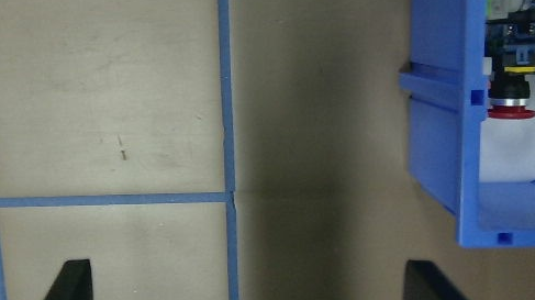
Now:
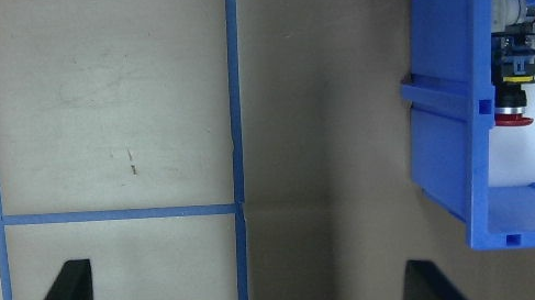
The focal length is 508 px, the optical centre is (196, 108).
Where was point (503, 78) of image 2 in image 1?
[505, 68]
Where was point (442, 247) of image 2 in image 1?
[438, 242]
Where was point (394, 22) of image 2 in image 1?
[394, 7]
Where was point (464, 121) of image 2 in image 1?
[456, 112]
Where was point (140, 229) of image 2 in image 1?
[129, 214]
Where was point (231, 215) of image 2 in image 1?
[222, 204]
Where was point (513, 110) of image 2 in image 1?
[515, 102]
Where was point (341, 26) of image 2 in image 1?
[337, 11]
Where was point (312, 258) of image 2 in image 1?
[303, 249]
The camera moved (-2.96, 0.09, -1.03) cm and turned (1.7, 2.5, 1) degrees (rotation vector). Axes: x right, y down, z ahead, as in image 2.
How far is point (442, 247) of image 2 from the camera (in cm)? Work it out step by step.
Match in image 1: (438, 242)
Lens distortion: small
Corrected for the turn = (438, 242) rotated by (-1.7, -2.5, -1) degrees = (416, 251)
Shift in x = 416 - 442 = -26 px
Pixels from centre = 416 - 196 = 220 px
Depth = (focal length * move right - pixels from centre * move ahead) / shift = (508 * (-2.96) - 220 * (-1.03)) / (-26) = (-1503.68 - (-226.6)) / (-26) = -1277.08 / (-26) = 49.1 cm
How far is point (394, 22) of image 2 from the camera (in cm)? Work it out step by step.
Match in image 1: (394, 7)
Lens distortion: small
Corrected for the turn = (394, 7) rotated by (-1.7, -2.5, -1) degrees = (366, 21)
Shift in x = 366 - 394 = -28 px
Pixels from centre = 366 - 196 = 170 px
Depth = (focal length * move right - pixels from centre * move ahead) / shift = (508 * (-2.96) - 170 * (-1.03)) / (-28) = (-1503.68 - (-175.1)) / (-28) = -1328.58 / (-28) = 47.4 cm
